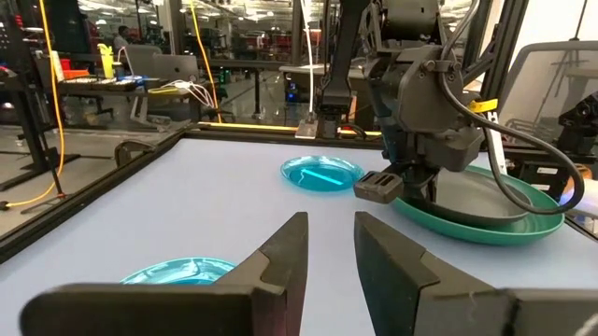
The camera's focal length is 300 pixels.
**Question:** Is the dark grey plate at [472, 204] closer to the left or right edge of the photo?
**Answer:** Right

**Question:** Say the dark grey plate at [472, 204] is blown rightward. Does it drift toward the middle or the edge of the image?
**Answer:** The edge

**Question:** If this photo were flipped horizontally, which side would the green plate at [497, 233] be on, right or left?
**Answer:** Left

